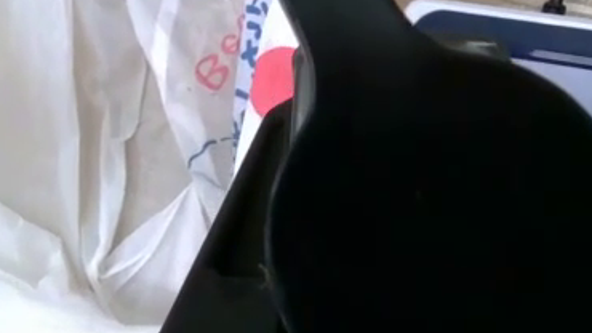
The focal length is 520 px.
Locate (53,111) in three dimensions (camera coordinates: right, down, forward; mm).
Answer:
(-131, -31, 294)

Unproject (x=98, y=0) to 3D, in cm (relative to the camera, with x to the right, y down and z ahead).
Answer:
(-10.6, -9.0, 28.6)

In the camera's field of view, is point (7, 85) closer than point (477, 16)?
No

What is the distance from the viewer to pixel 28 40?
281mm

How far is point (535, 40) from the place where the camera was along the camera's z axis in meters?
0.149

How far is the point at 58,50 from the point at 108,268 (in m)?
0.122

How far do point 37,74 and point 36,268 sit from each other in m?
0.105

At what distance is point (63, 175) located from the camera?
30.0cm

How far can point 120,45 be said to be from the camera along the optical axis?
0.948 feet

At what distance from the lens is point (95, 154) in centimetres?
29.7

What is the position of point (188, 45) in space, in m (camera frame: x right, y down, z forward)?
(-0.055, -0.063, 0.271)

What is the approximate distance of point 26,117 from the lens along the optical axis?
0.291 meters

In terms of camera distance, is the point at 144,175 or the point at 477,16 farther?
the point at 144,175

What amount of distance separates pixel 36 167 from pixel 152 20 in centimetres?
10.4

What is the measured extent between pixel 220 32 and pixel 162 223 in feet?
0.347

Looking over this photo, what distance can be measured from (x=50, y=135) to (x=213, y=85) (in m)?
0.100

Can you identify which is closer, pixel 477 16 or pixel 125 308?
pixel 477 16

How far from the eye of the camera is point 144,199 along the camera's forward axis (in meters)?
0.292

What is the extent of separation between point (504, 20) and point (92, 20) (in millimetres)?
223

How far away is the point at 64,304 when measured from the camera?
25.9cm

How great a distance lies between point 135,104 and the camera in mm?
291
